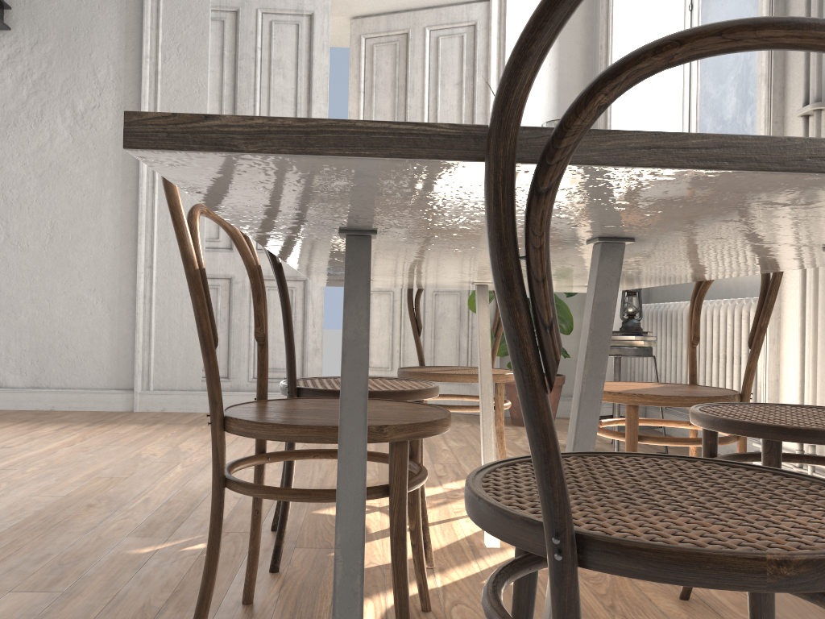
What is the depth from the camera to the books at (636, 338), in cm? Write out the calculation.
Edges: (611, 337), (657, 338)
Physical span across the view ≈ 22.9 cm
Span in the image = √((657 − 611)² + (338 − 337)²) = 46 px
Focal length ≈ 710 px
Distance from the camera = focal length × physical span ÷ span in the image = 710 × 22.9 ÷ 46 = 353.5 cm
